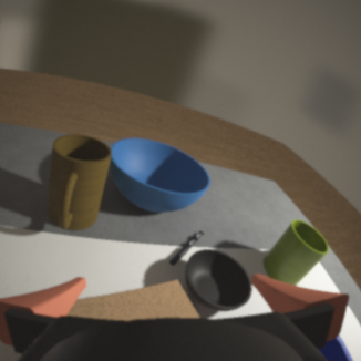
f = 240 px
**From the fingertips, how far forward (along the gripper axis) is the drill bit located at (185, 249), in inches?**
about 7 inches

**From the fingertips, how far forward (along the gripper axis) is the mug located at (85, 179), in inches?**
about 4 inches

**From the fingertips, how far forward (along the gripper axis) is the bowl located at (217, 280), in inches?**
about 6 inches

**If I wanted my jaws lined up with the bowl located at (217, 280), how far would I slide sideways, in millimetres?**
right 64 millimetres

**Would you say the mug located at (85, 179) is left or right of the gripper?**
left

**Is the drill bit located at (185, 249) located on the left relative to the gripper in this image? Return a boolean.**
false

